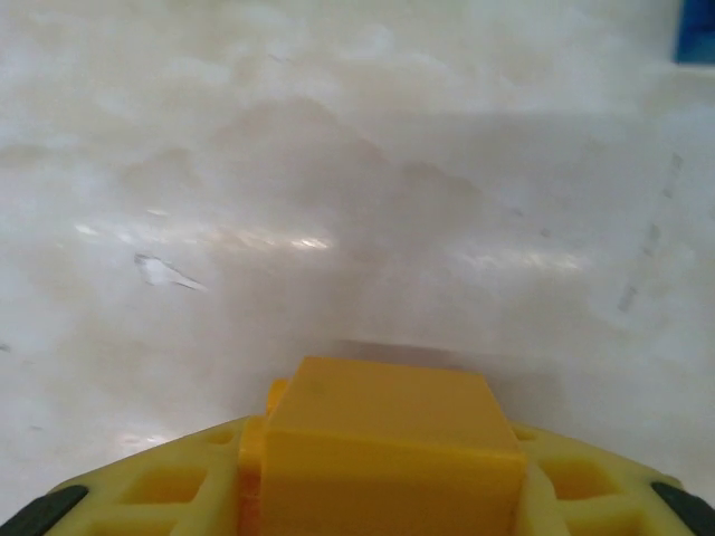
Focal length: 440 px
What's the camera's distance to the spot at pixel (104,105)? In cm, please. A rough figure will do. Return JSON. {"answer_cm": 11}
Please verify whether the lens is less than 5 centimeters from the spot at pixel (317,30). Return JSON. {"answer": false}
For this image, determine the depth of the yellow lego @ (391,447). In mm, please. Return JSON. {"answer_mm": 64}
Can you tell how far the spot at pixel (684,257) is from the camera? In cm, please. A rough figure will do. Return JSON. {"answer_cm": 10}
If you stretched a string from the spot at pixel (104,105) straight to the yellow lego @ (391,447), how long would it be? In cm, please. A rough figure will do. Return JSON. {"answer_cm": 10}
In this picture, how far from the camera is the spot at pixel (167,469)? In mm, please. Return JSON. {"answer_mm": 69}
